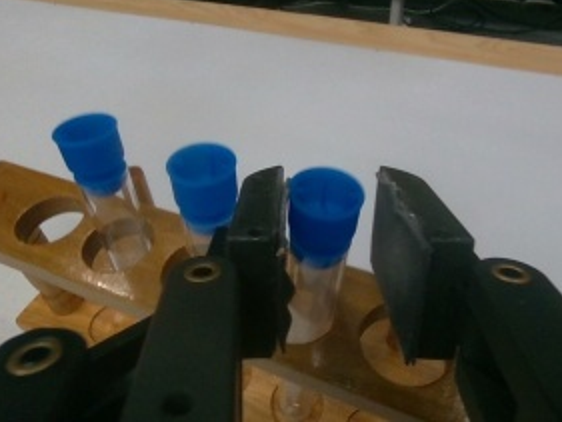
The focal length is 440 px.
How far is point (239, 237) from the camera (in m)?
0.070
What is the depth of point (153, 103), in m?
0.353
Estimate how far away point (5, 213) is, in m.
0.149
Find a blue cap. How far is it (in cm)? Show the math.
Position in the image: (325, 191)
Opposite edges: (326, 169), (326, 267)
Span in the image = 267 - 169 = 98 px
Real span ≈ 2.0 cm
Depth = focal length × real span / span in the image = 440 × 2.0 / 98 = 9.0 cm
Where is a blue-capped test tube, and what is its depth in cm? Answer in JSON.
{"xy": [87, 137], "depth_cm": 11.7}
